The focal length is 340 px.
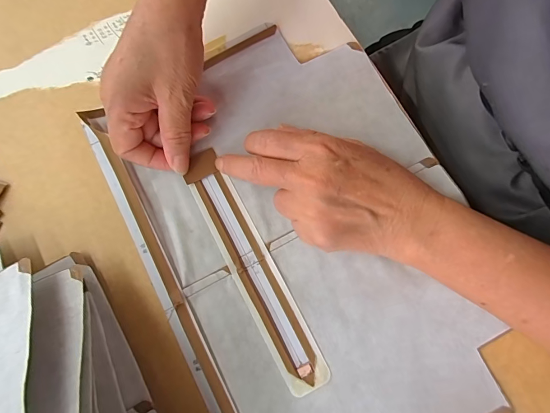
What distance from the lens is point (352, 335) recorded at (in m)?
0.252

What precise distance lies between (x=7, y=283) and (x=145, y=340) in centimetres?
10.1

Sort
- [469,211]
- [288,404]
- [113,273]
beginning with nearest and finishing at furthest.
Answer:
[469,211] < [288,404] < [113,273]

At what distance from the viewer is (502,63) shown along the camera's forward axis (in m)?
0.205

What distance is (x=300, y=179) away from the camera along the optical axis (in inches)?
8.90

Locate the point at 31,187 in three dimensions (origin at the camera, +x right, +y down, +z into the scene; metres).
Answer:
(-0.205, -0.016, 0.288)

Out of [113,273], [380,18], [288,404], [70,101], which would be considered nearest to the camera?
[288,404]

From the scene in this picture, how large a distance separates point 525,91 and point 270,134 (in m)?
0.157

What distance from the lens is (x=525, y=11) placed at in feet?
0.612

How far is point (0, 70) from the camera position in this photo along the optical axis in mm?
311

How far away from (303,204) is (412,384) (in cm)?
15.3

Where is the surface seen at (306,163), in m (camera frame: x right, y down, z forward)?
(0.021, -0.029, 0.229)

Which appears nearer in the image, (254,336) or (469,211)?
(469,211)

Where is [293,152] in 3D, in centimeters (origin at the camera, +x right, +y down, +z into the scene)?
(1.3, -3.7, 23.4)

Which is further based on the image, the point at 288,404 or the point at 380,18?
the point at 380,18

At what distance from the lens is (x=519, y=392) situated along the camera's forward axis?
0.240 meters

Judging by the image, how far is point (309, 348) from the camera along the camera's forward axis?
9.91 inches

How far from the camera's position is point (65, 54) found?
1.018ft

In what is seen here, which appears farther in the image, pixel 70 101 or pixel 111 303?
pixel 70 101

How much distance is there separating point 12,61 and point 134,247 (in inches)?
8.42

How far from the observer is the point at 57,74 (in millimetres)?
305

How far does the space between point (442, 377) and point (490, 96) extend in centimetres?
19.8

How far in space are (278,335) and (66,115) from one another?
0.849 feet
